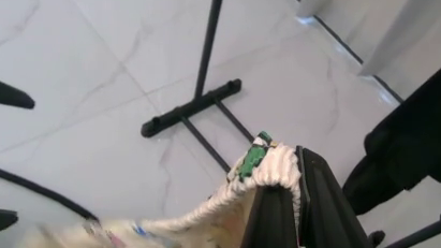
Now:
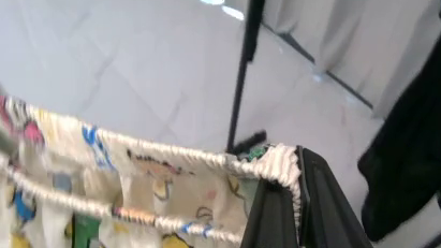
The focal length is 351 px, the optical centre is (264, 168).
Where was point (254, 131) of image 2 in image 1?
[228, 80]
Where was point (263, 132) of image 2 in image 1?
[238, 82]
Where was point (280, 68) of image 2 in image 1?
[262, 5]
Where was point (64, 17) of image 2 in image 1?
out of view
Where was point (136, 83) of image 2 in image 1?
[86, 7]
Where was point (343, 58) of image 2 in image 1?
[333, 1]
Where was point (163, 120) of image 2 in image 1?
[119, 57]
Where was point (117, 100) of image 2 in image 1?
[61, 27]
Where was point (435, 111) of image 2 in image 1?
out of view
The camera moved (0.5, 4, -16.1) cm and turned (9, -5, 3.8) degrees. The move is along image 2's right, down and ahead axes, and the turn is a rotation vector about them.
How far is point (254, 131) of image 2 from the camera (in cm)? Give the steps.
In image 1: (228, 80)
Lens distortion: small
Corrected for the turn = (228, 80) rotated by (-9, 5, -3.8) degrees = (256, 139)
Disparity in y = 139 - 131 = 8 px, too small to triangulate
Estimated depth ≈ 149.2 cm
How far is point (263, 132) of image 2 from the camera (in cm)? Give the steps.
In image 1: (238, 82)
Lens distortion: small
Corrected for the turn = (238, 82) rotated by (-9, 5, -3.8) degrees = (265, 140)
Disparity in y = 140 - 132 = 8 px, too small to triangulate
Estimated depth ≈ 143.6 cm
